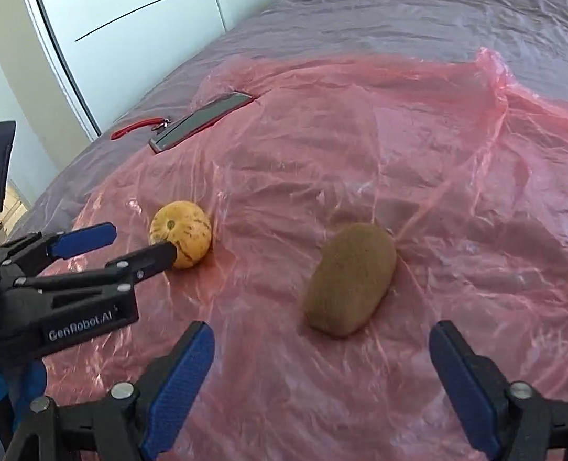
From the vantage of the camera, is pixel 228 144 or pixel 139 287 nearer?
pixel 139 287

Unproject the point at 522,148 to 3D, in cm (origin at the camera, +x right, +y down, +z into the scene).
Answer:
(19.4, -7.0, 20.7)

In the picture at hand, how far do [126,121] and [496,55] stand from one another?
0.575 metres

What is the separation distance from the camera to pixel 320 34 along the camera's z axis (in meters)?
0.570

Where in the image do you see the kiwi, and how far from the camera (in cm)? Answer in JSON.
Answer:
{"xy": [351, 280], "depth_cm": 17.2}

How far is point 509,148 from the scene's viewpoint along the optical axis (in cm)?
21.0

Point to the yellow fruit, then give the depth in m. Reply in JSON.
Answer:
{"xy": [181, 234], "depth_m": 0.238}

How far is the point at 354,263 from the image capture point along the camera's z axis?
0.176m

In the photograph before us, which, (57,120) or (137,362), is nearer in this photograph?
(137,362)

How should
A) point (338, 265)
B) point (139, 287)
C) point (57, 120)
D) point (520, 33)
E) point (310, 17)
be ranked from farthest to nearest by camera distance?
1. point (57, 120)
2. point (310, 17)
3. point (520, 33)
4. point (139, 287)
5. point (338, 265)

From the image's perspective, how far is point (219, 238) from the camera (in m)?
0.248

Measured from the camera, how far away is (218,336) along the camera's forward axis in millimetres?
188

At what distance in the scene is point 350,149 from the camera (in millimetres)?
255

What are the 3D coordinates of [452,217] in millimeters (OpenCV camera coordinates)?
(110, -9, 190)

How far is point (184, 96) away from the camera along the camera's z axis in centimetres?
51.3

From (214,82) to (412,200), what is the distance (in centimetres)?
42.4

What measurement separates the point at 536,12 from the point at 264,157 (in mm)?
1013

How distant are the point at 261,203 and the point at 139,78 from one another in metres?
0.901

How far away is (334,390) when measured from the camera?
15.0 cm
